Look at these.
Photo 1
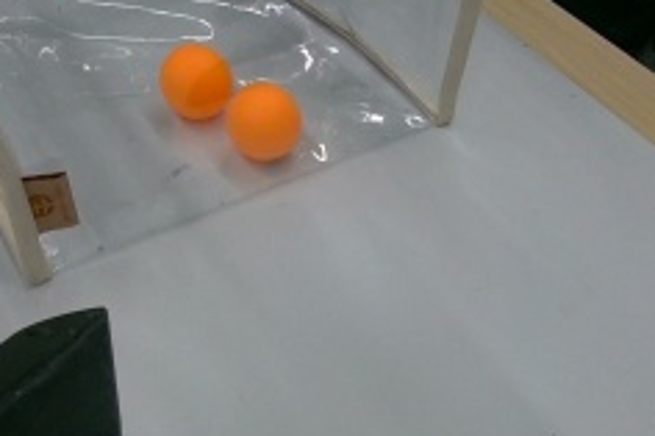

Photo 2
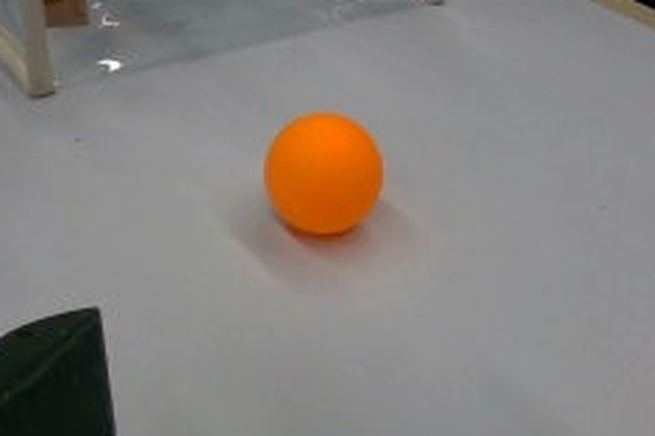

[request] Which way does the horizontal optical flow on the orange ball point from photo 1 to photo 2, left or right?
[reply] Right.
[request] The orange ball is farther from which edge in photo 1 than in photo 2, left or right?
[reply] Right.
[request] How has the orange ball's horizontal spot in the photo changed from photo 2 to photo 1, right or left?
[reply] Left.
